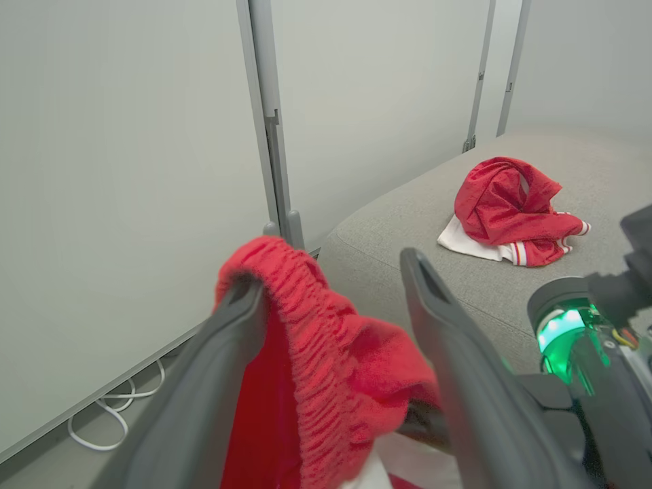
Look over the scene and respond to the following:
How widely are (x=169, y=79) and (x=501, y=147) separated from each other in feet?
2.654

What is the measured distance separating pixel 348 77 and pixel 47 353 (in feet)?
2.819

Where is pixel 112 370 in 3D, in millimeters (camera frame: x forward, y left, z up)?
(672, 419, -248)

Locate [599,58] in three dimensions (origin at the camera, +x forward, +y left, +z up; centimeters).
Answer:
(102.0, -93.6, 63.8)

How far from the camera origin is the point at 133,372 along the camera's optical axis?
70.6 cm

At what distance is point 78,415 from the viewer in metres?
0.705

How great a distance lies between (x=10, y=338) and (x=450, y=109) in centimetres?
141.4

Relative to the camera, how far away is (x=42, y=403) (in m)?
0.596

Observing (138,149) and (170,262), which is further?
(170,262)

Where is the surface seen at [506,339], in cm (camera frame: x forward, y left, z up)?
(38.9, -21.9, -11.6)

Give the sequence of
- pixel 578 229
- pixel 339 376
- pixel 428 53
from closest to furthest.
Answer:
pixel 339 376, pixel 578 229, pixel 428 53

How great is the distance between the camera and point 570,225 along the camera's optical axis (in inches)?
16.82

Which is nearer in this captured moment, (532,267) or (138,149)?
(532,267)

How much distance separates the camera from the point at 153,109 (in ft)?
1.847

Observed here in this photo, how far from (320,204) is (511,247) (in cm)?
59.4

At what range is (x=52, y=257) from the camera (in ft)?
1.752

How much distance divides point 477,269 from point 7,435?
0.816 m

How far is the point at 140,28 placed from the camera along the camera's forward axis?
1.669ft

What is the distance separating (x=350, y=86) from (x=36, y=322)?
2.695 feet

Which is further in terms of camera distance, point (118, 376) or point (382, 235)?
point (118, 376)

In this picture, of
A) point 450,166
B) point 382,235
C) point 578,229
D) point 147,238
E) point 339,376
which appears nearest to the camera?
point 339,376

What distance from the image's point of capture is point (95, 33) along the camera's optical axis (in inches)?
18.54

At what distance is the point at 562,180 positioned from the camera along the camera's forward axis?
63.4 centimetres
